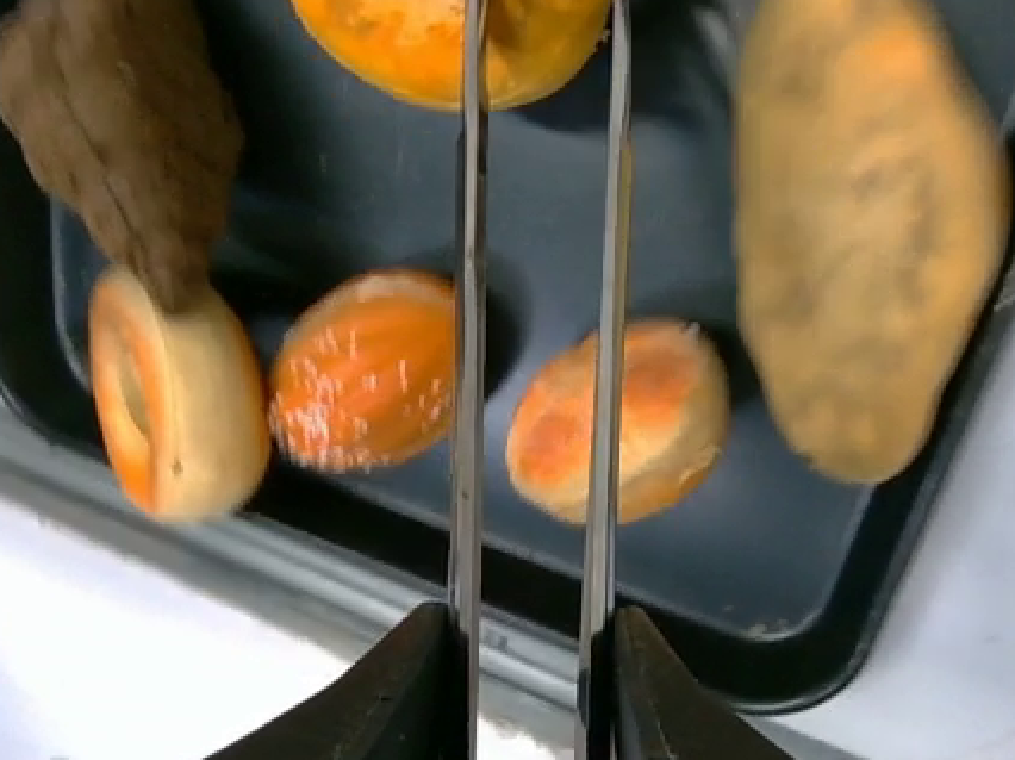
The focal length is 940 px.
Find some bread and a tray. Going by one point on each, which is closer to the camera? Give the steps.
Bread: pixel (177, 387), depth ≈ 27.4 cm
Tray: pixel (766, 577), depth ≈ 30.3 cm
Comparison: 27.4 < 30.3
Answer: bread
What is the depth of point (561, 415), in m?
0.254
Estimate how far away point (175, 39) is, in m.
0.270
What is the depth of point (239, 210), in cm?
31.9
